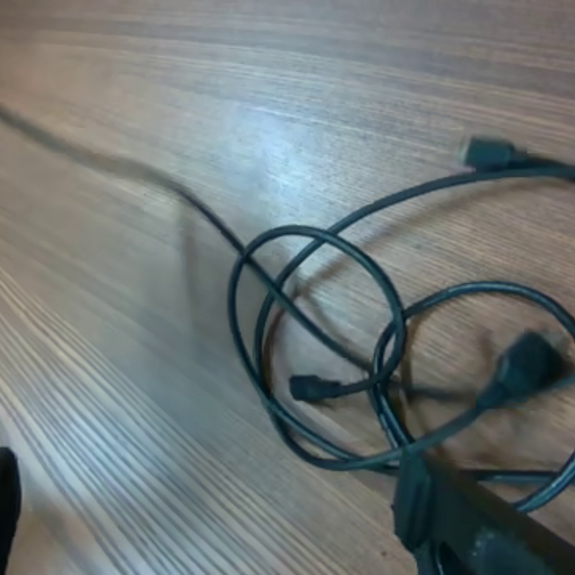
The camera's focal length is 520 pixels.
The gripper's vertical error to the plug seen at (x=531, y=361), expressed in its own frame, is 6.6 centimeters down.
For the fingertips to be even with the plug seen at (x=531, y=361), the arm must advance 14.1 centimeters.
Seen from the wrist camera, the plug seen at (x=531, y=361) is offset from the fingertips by 15.2 centimeters right.
